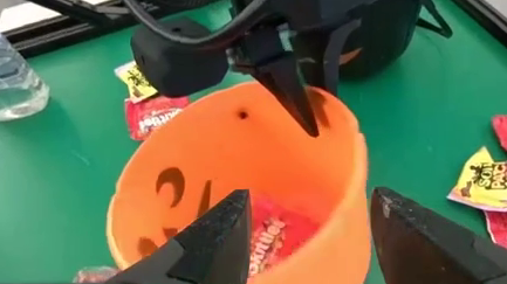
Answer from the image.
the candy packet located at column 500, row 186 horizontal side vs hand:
right
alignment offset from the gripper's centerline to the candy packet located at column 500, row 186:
19.1 centimeters right and 9.5 centimeters down
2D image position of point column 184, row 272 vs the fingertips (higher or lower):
lower
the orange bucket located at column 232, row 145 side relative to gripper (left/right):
left
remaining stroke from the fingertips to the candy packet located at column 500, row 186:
20.6 centimeters
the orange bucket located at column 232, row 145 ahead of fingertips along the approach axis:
20.5 centimeters
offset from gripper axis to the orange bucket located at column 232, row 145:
4.4 centimeters left and 5.6 centimeters down
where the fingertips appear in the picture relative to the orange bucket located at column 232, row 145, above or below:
below
